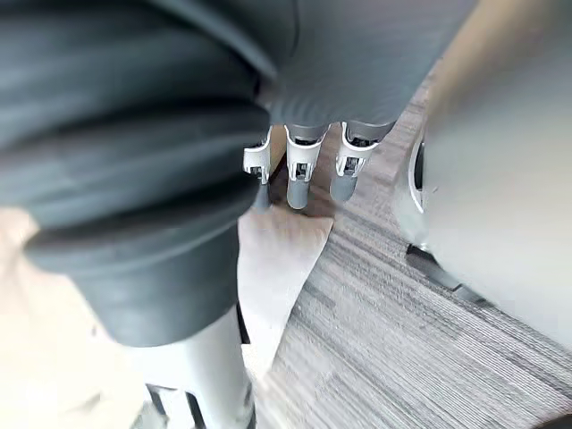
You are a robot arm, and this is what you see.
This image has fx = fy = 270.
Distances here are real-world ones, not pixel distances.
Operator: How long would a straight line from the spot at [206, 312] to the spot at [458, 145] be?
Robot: 13.1 cm
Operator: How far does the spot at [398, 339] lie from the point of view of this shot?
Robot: 56.9 cm
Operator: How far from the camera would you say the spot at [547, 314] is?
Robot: 11.1 cm
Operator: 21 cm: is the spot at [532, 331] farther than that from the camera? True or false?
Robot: true
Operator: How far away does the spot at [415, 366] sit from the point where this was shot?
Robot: 54.5 cm
